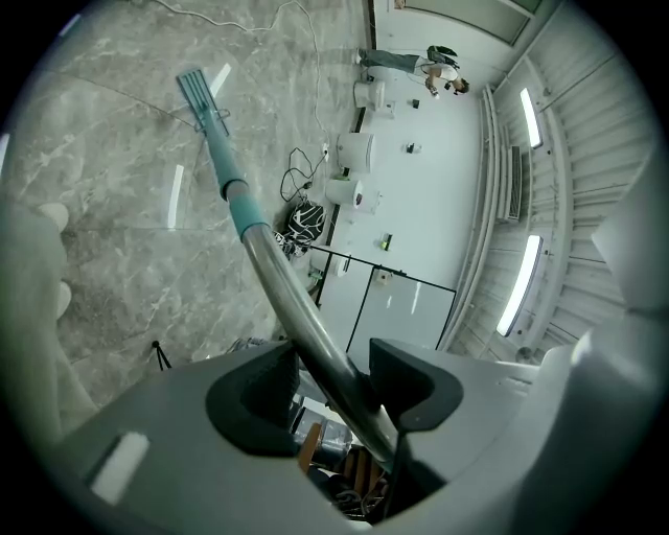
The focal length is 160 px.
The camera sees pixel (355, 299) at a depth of 2.78 m.
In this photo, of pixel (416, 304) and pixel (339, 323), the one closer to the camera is pixel (416, 304).
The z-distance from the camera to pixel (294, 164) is 1.11 m.
